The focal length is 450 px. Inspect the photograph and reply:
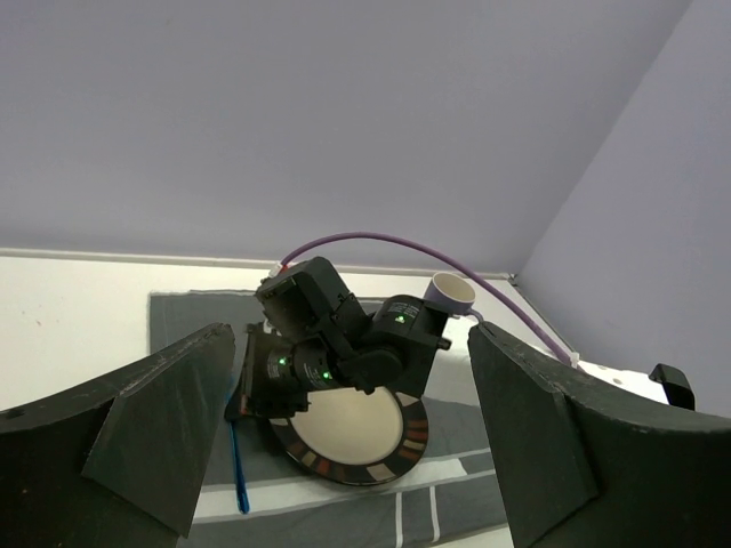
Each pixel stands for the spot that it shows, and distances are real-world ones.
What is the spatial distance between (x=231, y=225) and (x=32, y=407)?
2.345ft

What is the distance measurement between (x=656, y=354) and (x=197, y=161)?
0.880m

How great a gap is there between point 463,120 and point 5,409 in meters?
0.762

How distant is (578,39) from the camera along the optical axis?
30.17 inches

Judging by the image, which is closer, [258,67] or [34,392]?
[34,392]

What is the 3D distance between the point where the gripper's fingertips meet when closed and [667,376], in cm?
32.9

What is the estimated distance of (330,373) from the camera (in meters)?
0.395

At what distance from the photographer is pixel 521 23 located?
0.713m

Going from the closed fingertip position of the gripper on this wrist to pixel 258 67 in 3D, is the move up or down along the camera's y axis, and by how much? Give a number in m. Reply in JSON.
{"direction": "up", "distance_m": 0.314}

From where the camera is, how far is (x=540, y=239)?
1.073 meters

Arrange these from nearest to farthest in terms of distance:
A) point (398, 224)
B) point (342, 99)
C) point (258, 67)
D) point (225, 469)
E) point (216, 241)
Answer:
point (225, 469) < point (258, 67) < point (342, 99) < point (216, 241) < point (398, 224)

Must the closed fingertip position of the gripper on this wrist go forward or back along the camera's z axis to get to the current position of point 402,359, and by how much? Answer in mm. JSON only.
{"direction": "forward", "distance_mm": 217}

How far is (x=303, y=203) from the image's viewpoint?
0.785 metres

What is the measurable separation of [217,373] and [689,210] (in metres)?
0.916

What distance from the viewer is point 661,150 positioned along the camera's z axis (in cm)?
83.4

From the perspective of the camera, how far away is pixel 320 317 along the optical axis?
0.386m

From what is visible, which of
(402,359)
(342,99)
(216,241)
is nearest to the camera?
(402,359)

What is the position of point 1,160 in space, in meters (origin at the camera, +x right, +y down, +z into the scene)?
(-0.483, -0.158, 0.582)

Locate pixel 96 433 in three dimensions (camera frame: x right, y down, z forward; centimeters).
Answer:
(-4.7, 2.6, 7.7)

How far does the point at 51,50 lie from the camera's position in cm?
52.8

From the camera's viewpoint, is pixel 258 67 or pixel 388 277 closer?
pixel 258 67

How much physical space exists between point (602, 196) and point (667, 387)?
690 millimetres

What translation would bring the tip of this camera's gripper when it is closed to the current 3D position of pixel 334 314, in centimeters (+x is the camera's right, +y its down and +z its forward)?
(-2.4, 1.3, 23.5)

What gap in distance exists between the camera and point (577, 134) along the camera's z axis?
0.904m

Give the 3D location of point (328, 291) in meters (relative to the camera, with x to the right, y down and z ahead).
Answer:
(-0.035, 0.010, 0.387)

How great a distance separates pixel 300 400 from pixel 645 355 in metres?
0.711

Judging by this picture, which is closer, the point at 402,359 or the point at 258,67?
the point at 402,359
